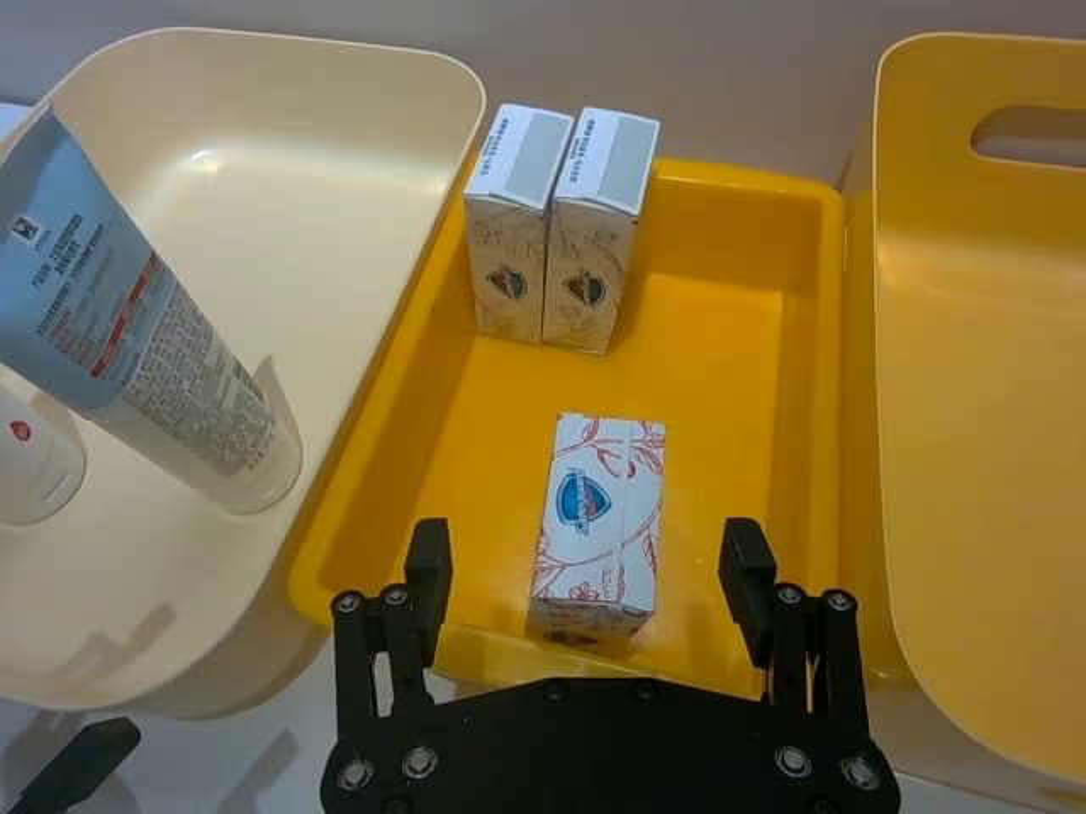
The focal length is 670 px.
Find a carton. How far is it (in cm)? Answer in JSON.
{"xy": [506, 194], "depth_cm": 26.9}
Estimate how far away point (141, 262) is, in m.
0.23
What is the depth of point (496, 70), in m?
0.37
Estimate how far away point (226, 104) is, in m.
0.42
